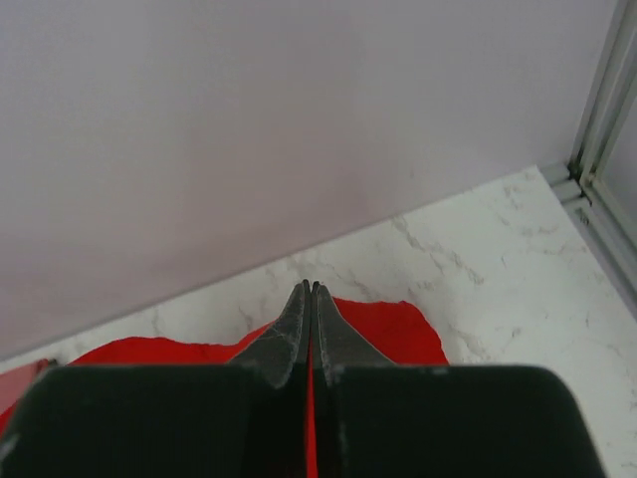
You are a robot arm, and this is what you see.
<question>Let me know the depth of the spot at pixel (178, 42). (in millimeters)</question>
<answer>297 millimeters</answer>
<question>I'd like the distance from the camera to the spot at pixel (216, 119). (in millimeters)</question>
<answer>364 millimeters</answer>
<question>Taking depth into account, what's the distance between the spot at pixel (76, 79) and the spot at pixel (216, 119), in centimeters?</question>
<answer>11 centimeters</answer>
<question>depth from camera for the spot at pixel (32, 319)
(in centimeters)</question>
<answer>63 centimeters</answer>
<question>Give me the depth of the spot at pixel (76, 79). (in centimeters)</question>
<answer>31 centimeters</answer>
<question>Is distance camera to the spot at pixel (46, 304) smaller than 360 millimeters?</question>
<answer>no</answer>
